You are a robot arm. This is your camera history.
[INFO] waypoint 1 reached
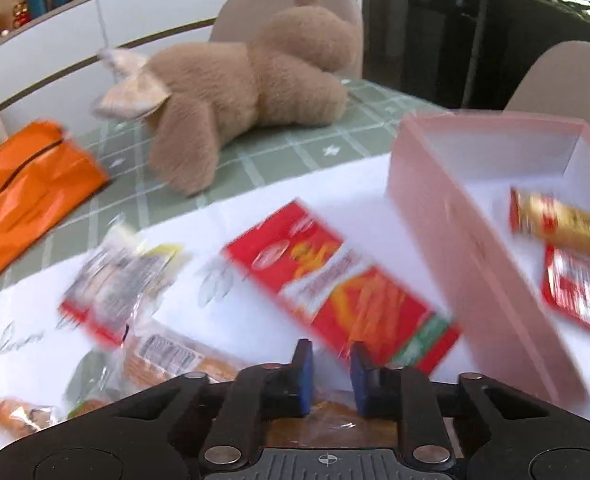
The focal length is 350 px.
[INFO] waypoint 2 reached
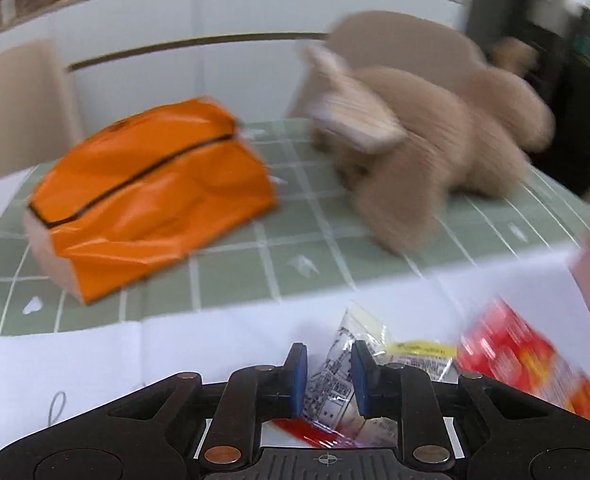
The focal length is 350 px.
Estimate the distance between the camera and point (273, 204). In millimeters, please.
In camera coordinates, point (273, 204) has a depth of 261 millimeters.
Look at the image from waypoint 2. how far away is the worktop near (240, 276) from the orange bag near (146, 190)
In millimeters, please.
The straight-line distance between the orange bag near (146, 190) and the worktop near (240, 276) is 78 millimeters.
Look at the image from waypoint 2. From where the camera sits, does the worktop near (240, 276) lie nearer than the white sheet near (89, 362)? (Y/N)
N
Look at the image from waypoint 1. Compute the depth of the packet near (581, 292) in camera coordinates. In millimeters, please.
The packet near (581, 292) is at a depth of 177 millimeters.
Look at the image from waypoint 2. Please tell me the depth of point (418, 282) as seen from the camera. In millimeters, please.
The depth of point (418, 282) is 219 millimeters.
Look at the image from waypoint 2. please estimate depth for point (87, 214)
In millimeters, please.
The distance from the camera to point (87, 214) comes out to 173 millimeters.
